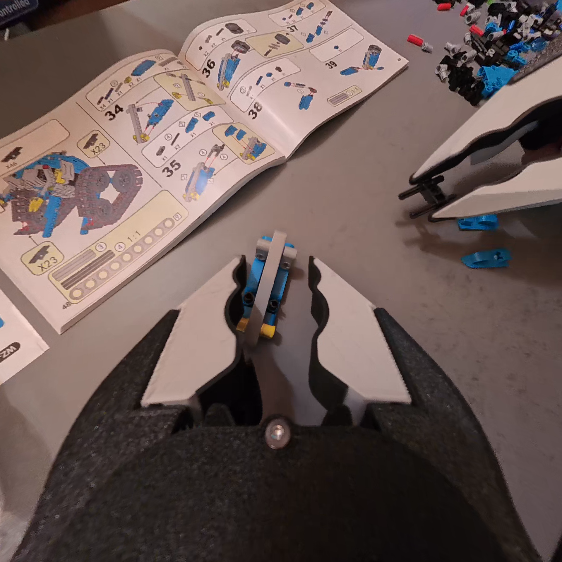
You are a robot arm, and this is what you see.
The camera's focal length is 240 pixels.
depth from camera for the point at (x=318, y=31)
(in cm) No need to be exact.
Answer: 23 cm
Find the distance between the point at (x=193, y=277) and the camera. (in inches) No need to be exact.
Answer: 6 in
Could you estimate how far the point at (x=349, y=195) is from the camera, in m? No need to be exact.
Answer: 0.19 m
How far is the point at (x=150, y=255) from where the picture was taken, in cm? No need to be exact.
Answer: 15 cm
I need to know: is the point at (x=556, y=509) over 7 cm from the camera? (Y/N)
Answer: Y
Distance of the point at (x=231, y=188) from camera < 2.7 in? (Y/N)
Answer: N
